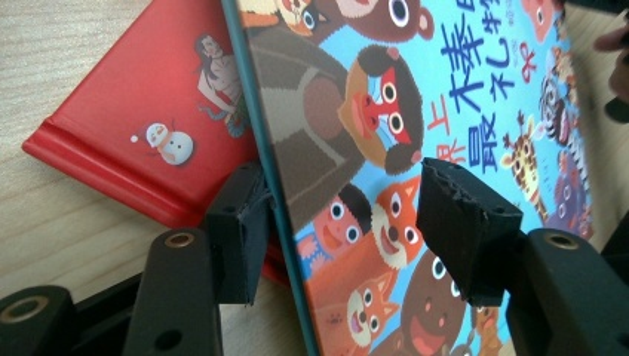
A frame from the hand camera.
Query: I need to know which of the red book at [150, 111] and the cover at [447, 89] is farther from the camera.
Result: the cover
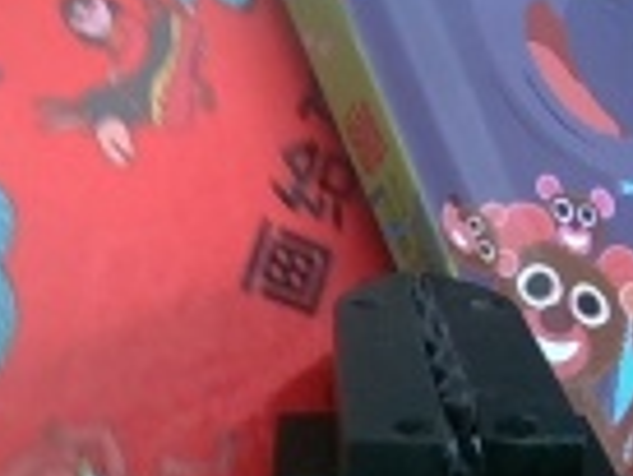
Query: I need to know which of pixel [473, 436] and pixel [529, 187] is farther from the camera.
Result: pixel [529, 187]
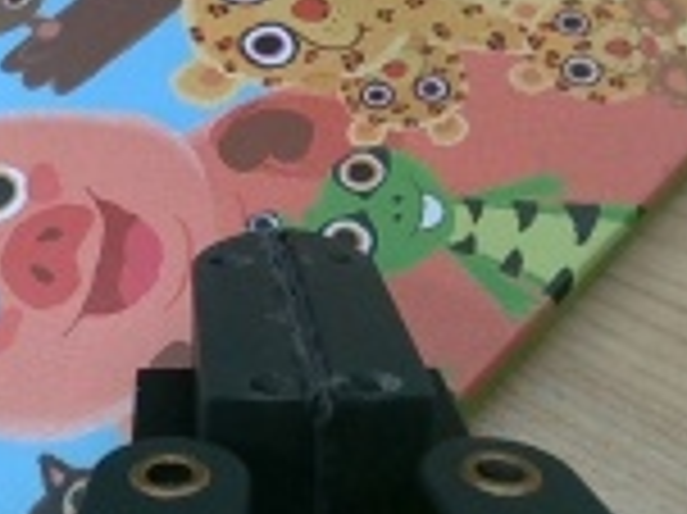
Query: I need to know which of pixel [661, 452] and pixel [384, 434] is farther from the camera.
Result: pixel [661, 452]
